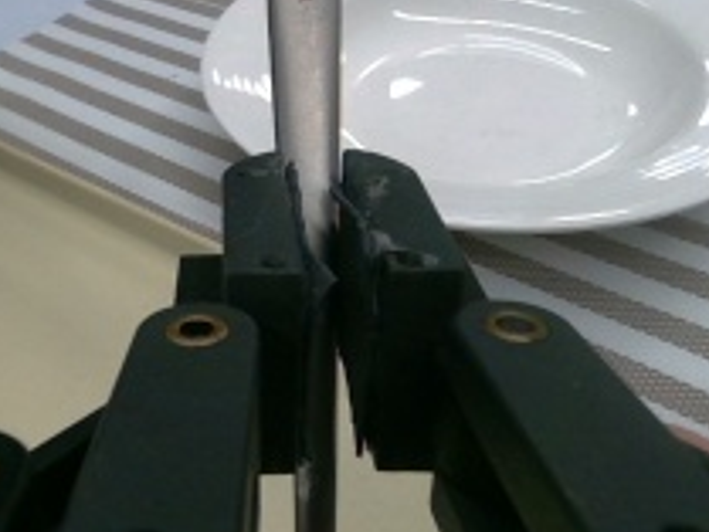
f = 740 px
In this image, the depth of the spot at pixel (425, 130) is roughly 294 millimetres.
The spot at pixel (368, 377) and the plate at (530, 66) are 265 millimetres apart.
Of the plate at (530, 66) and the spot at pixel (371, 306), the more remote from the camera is the plate at (530, 66).
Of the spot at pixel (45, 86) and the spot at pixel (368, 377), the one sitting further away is the spot at pixel (45, 86).
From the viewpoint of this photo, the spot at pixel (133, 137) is 300 millimetres away.
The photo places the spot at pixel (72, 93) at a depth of 325 millimetres.
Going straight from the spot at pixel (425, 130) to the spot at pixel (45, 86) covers 179 millimetres.
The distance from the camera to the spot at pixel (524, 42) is 328 millimetres.
